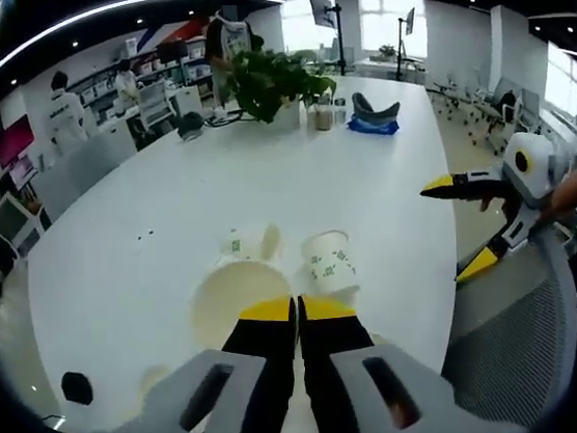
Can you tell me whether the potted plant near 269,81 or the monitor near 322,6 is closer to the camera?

The potted plant is closer to the camera.

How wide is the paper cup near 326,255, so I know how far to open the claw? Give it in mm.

Around 57 mm across.

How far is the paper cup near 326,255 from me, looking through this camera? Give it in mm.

278 mm.

